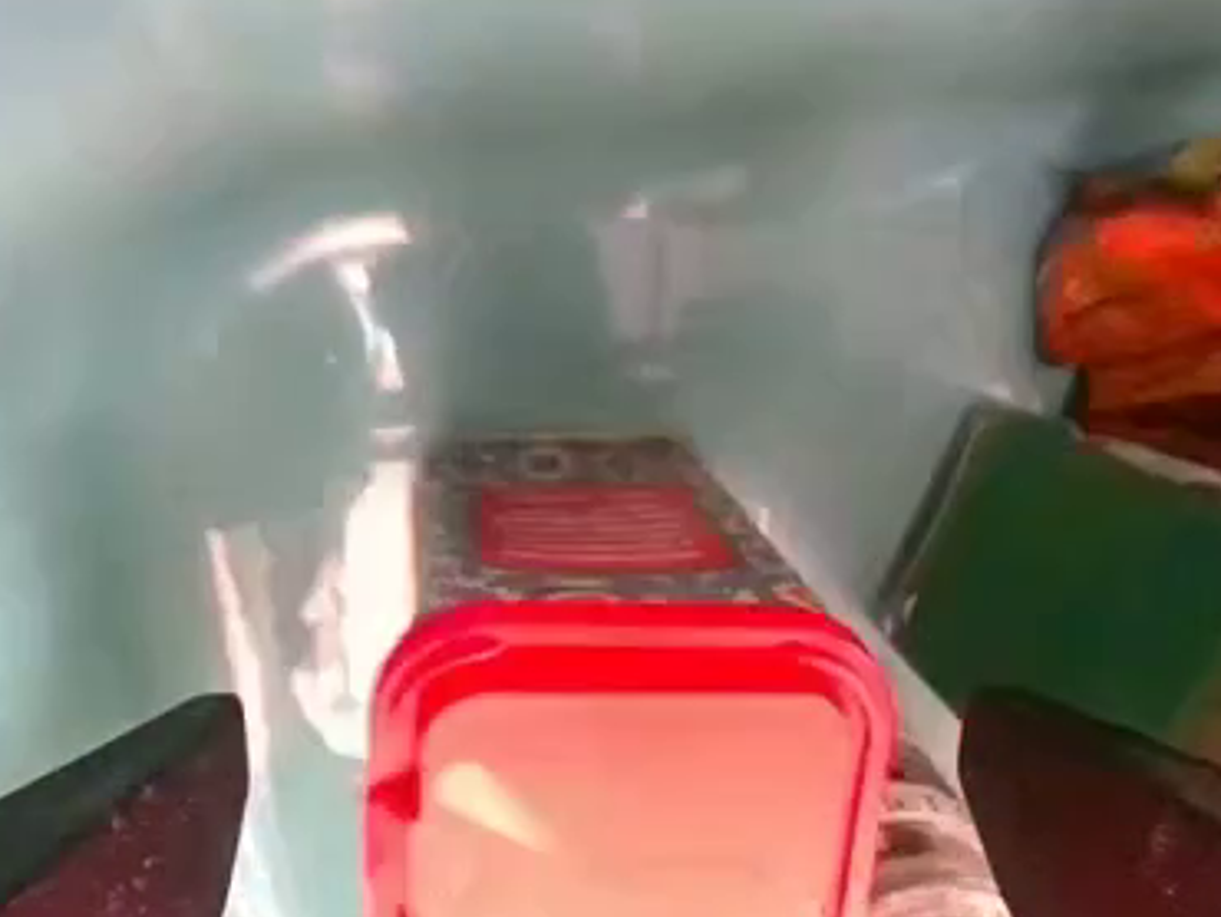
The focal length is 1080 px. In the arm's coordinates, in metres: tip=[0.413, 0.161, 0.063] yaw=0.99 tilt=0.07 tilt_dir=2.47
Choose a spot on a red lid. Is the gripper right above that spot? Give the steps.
Red lid: pixel (615, 855)
Where the gripper would land: (633, 752)
Gap right in the image ≈ -0.003 m
Gap up in the image ≈ -0.002 m
Image right, in the arm's axes = (cos(yaw), sin(yaw)) = (cos(0.99), sin(0.99)) = (0.549, 0.836)
Image up, in the arm's axes = (-sin(yaw), cos(yaw)) = (-0.836, 0.549)
Move = gap right * image right + gap up * image up = -0.003 * (0.549, 0.836) + (-0.002) * (-0.836, 0.549) = (0.000, -0.004) m
New position = tip + move = (0.413, 0.161) + (0.000, -0.004) = (0.413, 0.157) m
Distance to move = sqrt(0.000^2 + (-0.004)^2) = 0.004 m
Lined up (within 0.02 m)? 0.004 < 0.02, so yes
